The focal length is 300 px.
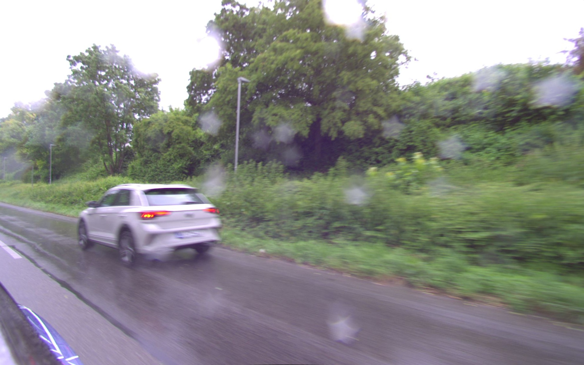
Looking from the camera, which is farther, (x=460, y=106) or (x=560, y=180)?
(x=460, y=106)

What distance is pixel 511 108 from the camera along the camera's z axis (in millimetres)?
11443

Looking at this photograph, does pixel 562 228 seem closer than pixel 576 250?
No

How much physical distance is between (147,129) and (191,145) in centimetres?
391

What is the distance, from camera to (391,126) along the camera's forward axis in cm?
1408

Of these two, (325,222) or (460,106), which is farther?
(460,106)

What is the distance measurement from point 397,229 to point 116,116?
33379 mm

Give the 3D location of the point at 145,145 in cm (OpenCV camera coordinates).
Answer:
(-1221, -301, 2619)

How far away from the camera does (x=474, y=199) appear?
5833mm

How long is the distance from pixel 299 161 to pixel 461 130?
27.2 feet

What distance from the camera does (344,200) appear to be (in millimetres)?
6510

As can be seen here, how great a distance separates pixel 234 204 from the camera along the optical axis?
518 centimetres

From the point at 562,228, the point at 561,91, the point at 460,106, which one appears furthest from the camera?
the point at 460,106

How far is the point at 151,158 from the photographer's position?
85.9 feet

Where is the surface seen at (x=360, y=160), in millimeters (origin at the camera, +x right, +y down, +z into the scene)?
(3536, -971, 14706)

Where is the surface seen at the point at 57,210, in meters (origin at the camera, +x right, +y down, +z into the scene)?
(-13.86, 1.67, 18.26)

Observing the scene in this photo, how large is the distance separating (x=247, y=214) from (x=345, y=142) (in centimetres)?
1142

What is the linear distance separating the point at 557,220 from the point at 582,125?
8756mm

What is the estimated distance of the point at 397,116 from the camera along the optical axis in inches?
576

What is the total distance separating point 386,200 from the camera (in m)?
6.19

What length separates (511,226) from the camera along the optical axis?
4661mm

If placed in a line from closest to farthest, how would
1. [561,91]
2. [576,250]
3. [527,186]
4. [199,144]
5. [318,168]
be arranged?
[576,250] → [527,186] → [561,91] → [318,168] → [199,144]

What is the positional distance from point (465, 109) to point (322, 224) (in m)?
10.9
